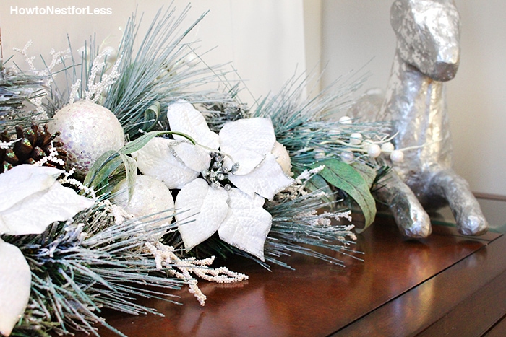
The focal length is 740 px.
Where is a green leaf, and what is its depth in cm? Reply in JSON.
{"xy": [147, 138], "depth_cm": 69.9}
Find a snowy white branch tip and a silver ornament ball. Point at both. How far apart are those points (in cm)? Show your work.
Snowy white branch tip: at (191, 268), depth ≈ 70.5 cm
Silver ornament ball: at (87, 133), depth ≈ 72.6 cm
Difference across the image ≈ 16.7 cm
Depth difference = 72.6 - 70.5 = 2.1 cm
Distance = sqrt(difference across the image^2 + depth difference^2) = sqrt(16.7^2 + 2.1^2) = 16.8 cm
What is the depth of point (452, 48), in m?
0.99
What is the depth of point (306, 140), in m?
0.95
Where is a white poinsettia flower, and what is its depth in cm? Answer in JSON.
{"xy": [215, 169], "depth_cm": 80.7}
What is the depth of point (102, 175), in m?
0.71
